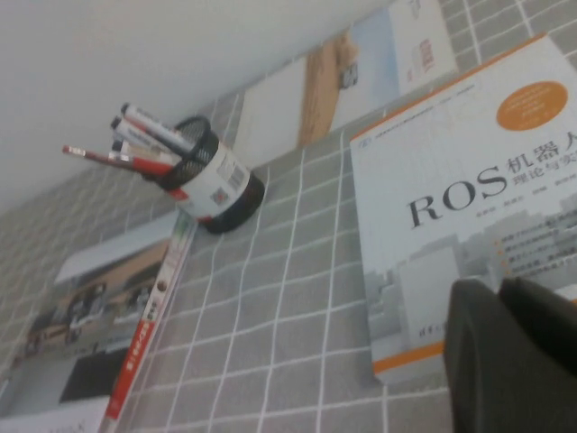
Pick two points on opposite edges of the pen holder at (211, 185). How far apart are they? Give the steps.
Physical size ≈ 7.6 cm
Edge pixels: (180, 206), (231, 151)
Size in pixels = √((231 − 180)² + (206 − 151)²) = 75 px
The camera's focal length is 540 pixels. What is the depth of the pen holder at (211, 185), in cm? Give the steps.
Distance = focal length × physical size ÷ size in pixels = 540 × 7.6 ÷ 75 = 54.7 cm
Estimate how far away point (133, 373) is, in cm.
49.7
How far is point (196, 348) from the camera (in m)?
0.476
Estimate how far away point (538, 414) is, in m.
0.065
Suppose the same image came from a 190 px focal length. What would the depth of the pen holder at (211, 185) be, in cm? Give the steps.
Distance = focal length × physical size ÷ size in pixels = 190 × 7.6 ÷ 75 = 19.3 cm
